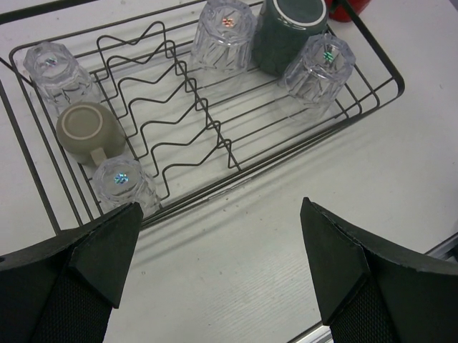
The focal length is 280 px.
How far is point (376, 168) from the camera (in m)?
0.425
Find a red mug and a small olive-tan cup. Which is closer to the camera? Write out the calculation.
Red mug: at (338, 13), depth ≈ 48.5 cm
Small olive-tan cup: at (89, 132), depth ≈ 29.1 cm
Depths: 29.1 < 48.5
Answer: small olive-tan cup
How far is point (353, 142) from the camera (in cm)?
43.1
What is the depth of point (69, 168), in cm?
33.9
